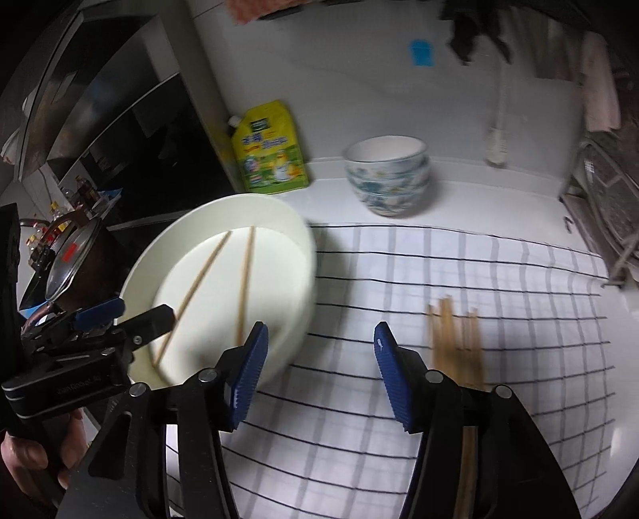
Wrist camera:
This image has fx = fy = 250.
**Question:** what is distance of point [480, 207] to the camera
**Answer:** about 334mm

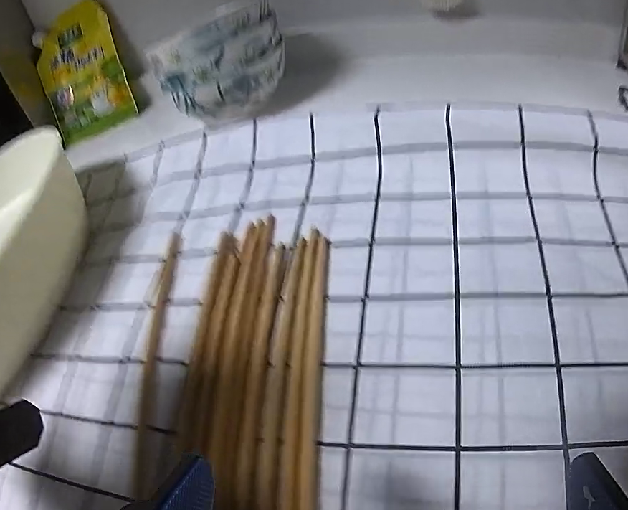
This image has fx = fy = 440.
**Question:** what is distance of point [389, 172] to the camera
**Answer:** about 284mm

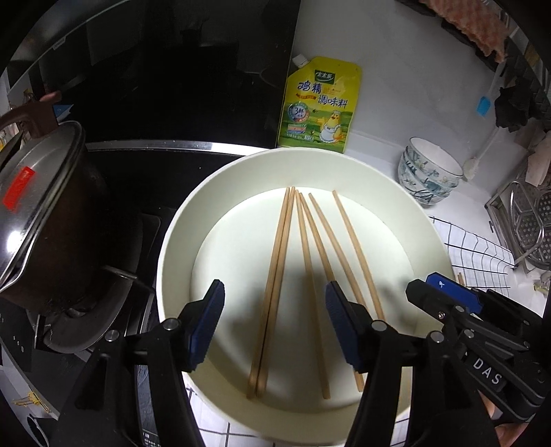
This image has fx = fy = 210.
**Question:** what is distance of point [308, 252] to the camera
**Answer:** about 222mm

